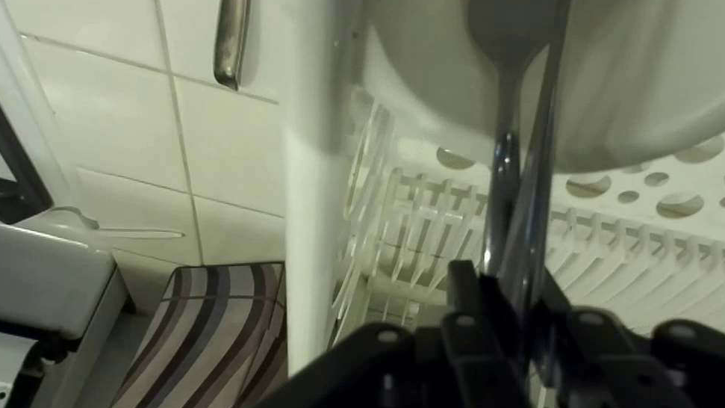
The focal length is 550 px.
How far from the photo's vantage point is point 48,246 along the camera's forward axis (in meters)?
0.516

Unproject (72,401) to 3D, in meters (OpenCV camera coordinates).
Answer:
(-0.269, 0.184, 0.522)

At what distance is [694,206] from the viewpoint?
0.296m

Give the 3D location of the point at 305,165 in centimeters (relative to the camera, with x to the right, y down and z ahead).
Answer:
(-1.8, -1.2, 17.6)

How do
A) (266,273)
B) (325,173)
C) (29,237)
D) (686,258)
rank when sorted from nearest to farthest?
(325,173) → (686,258) → (266,273) → (29,237)

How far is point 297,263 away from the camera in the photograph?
0.755 feet

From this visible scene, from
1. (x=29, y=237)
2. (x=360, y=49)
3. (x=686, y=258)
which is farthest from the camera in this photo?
(x=29, y=237)

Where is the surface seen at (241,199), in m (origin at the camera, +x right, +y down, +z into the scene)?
(-0.087, -0.003, 0.405)

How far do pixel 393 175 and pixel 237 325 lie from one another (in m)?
0.192

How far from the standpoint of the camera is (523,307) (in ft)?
0.468

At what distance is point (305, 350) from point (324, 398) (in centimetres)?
21.2

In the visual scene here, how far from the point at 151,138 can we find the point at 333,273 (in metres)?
0.192

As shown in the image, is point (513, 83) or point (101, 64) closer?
point (513, 83)

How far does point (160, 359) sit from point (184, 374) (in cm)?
3.1

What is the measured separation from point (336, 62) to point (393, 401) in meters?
0.083

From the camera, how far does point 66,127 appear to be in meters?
0.382

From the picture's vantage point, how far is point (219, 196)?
407mm

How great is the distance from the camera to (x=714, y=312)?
0.332 meters

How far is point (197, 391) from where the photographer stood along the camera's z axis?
40.4 cm

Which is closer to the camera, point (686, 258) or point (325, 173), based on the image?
point (325, 173)

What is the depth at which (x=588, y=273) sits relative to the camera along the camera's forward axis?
0.338m

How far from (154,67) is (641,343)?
0.954 ft
